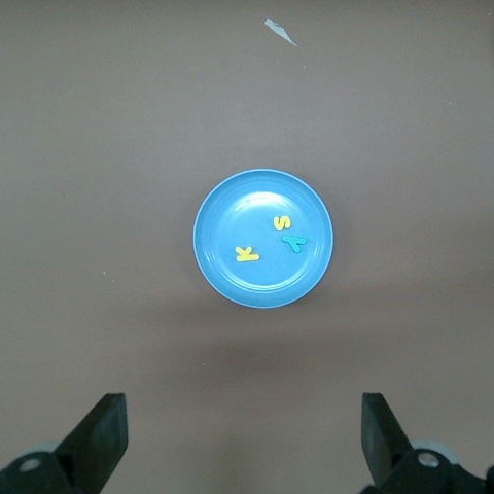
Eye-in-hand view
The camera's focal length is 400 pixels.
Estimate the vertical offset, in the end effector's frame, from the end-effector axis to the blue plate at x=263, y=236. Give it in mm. up: 48 mm
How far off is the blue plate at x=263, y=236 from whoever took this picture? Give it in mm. approx. 582 mm
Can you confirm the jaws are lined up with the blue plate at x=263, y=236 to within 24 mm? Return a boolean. false
